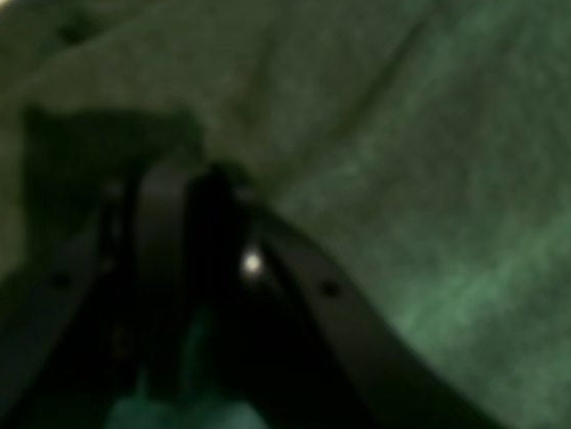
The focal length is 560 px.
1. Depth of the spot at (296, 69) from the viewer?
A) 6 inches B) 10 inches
A)
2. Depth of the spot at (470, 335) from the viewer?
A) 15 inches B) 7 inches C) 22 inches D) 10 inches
B)
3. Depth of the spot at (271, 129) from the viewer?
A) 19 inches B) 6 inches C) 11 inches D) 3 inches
B)
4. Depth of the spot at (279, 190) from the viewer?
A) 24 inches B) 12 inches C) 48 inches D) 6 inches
D)
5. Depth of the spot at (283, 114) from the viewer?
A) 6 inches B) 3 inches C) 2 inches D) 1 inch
A)
